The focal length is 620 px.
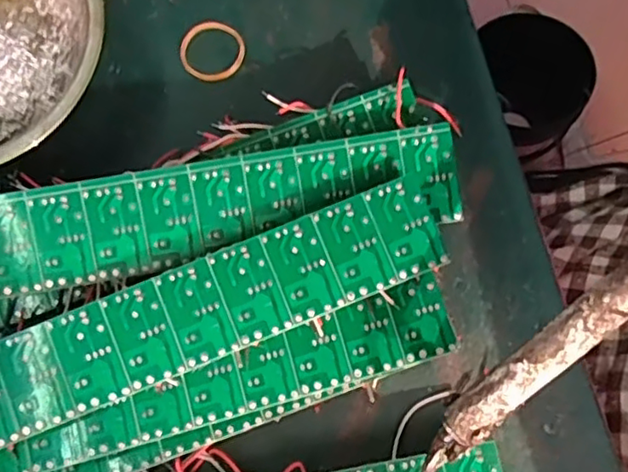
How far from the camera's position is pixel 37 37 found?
1.019 ft

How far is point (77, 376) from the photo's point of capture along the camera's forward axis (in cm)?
21.8

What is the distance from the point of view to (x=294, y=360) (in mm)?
233

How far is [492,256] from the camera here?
0.267 metres

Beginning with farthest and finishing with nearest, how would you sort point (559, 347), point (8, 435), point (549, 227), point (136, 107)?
point (549, 227) > point (136, 107) > point (8, 435) > point (559, 347)

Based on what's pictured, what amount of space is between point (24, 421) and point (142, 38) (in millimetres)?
189

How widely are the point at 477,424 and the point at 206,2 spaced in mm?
239

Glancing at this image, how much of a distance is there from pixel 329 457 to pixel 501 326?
0.090m

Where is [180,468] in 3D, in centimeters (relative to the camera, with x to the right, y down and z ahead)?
(-5.3, 9.2, 24.4)

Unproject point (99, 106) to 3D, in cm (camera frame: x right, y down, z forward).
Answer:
(-10.5, -6.3, 30.1)

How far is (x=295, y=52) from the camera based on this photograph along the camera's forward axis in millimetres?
301

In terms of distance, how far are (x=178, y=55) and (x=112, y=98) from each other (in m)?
0.038

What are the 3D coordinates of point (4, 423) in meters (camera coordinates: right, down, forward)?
(-0.108, 0.066, 0.215)

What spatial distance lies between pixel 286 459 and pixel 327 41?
0.193 m

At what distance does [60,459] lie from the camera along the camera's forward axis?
22.8 centimetres

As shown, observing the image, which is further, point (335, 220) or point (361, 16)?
point (361, 16)

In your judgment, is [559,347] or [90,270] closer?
[559,347]

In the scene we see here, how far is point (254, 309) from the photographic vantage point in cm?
22.3

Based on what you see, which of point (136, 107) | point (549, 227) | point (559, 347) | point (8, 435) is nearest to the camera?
point (559, 347)

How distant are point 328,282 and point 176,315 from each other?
0.056m

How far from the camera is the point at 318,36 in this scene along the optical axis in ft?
0.990

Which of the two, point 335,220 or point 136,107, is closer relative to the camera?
point 335,220

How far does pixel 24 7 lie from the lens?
31.3 cm
